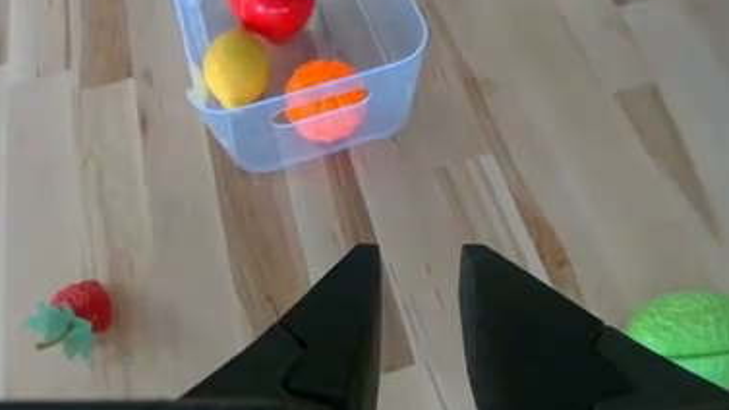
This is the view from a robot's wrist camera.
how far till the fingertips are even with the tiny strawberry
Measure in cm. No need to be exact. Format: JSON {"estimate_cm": 19}
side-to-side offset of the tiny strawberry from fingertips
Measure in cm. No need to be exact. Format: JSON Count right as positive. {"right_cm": -17}
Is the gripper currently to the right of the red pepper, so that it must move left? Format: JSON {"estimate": true}
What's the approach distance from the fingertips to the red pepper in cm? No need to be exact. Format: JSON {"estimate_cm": 32}
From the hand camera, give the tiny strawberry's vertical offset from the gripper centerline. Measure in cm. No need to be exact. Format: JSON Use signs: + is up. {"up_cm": -13}
